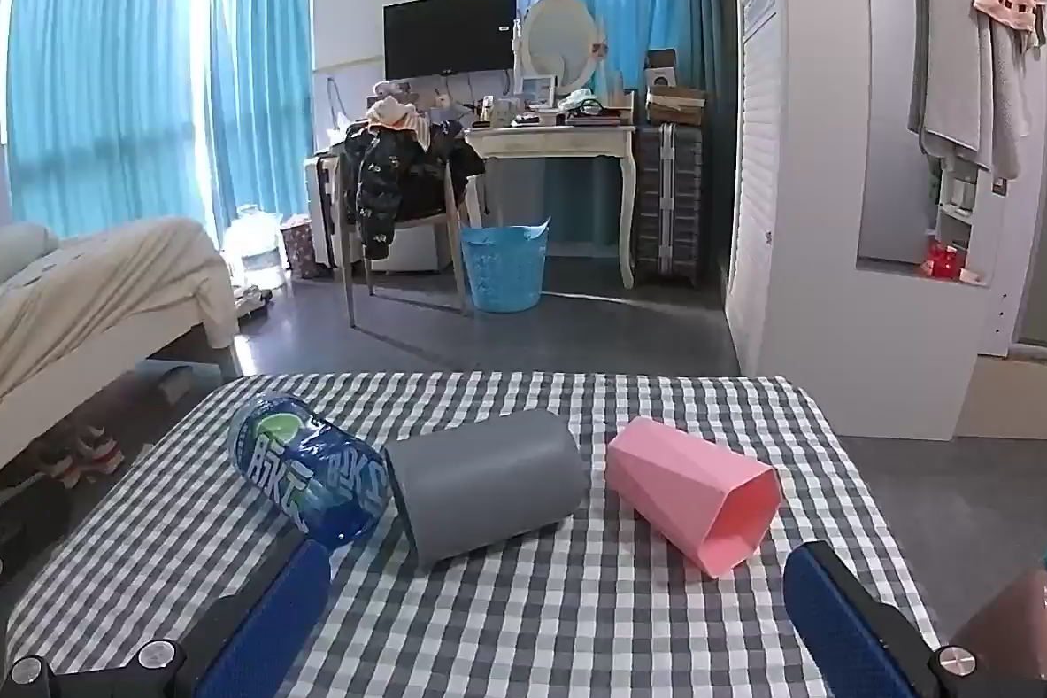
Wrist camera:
gripper aperture needed for the pink cup near column 693, row 497? Round it. Say it as you would aloud. -> two inches
how far apart the grey cup near column 485, row 488 and the pink cup near column 693, row 497
Round it. Say it as you would aloud. -> four inches
